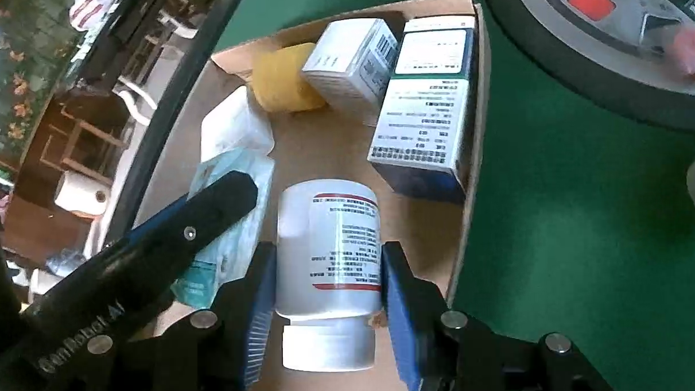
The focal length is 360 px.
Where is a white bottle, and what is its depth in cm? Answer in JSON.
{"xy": [330, 291], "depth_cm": 10.4}
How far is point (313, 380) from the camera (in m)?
0.14
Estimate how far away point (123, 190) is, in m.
0.33
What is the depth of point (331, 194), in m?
0.11
